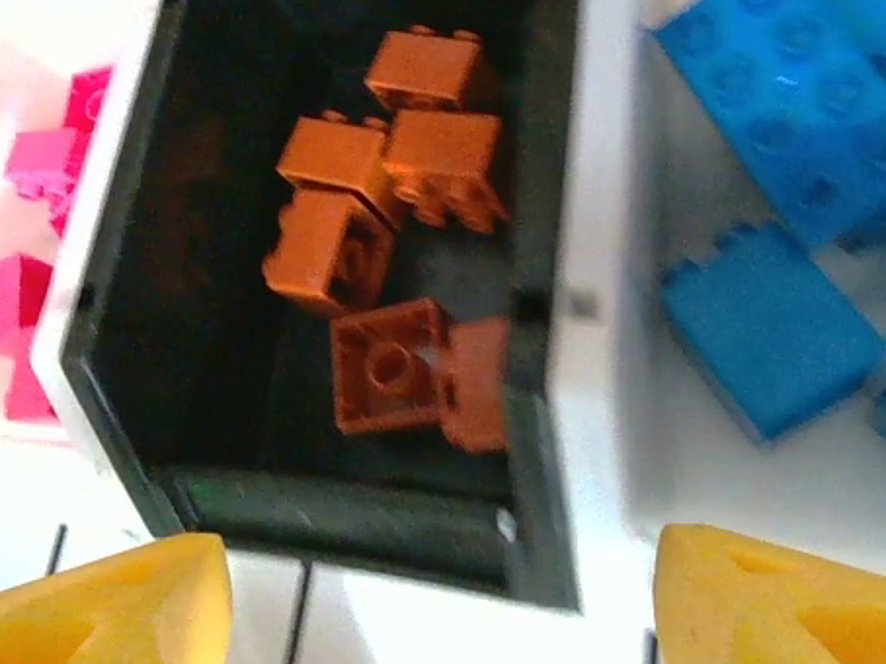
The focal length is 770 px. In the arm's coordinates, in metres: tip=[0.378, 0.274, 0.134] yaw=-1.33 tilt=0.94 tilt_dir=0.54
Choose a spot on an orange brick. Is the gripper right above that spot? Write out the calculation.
Orange brick: pixel (332, 153)
Where the gripper would land: (582, 595)
Gap right in the image ≈ -0.063 m
Gap up in the image ≈ 0.126 m
Image right, in the arm's axes = (cos(yaw), sin(yaw)) = (cos(-1.33), sin(-1.33)) = (0.238, -0.971)
Image up, in the arm's axes = (-sin(yaw), cos(yaw)) = (0.971, 0.238)
Move = gap right × image right + gap up × image up = -0.063 × (0.238, -0.971) + 0.126 × (0.971, 0.238) = (0.107, 0.091) m
Goal = tip + move = (0.378, 0.274) + (0.107, 0.091) = (0.485, 0.365) m
Distance to move = √(0.107² + 0.091²) = 0.140 m
Lined up (within 0.02 m)? 0.140 ≥ 0.02, so no
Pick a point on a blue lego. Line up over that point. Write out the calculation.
Blue lego: pixel (783, 346)
Where the gripper would land: (582, 595)
Gap right in the image ≈ 0.048 m
Gap up in the image ≈ 0.049 m
Image right, in the arm's axes = (cos(yaw), sin(yaw)) = (cos(-1.33), sin(-1.33)) = (0.238, -0.971)
Image up, in the arm's axes = (-sin(yaw), cos(yaw)) = (0.971, 0.238)
Move = gap right × image right + gap up × image up = 0.048 × (0.238, -0.971) + 0.049 × (0.971, 0.238) = (0.059, -0.035) m
Goal = tip + move = (0.378, 0.274) + (0.059, -0.035) = (0.437, 0.239) m
Distance to move = √(0.059² + (-0.035)²) = 0.069 m
Lined up before the move (within 0.02 m)? 0.069 ≥ 0.02, so no
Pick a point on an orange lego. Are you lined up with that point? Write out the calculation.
Orange lego: pixel (328, 260)
Where the gripper would land: (582, 595)
Gap right in the image ≈ -0.063 m
Gap up in the image ≈ 0.091 m
Image right, in the arm's axes = (cos(yaw), sin(yaw)) = (cos(-1.33), sin(-1.33)) = (0.238, -0.971)
Image up, in the arm's axes = (-sin(yaw), cos(yaw)) = (0.971, 0.238)
Move = gap right × image right + gap up × image up = -0.063 × (0.238, -0.971) + 0.091 × (0.971, 0.238) = (0.073, 0.083) m
Goal = tip + move = (0.378, 0.274) + (0.073, 0.083) = (0.451, 0.357) m
Distance to move = √(0.073² + 0.083²) = 0.111 m
Lined up (within 0.02 m)? 0.111 ≥ 0.02, so no
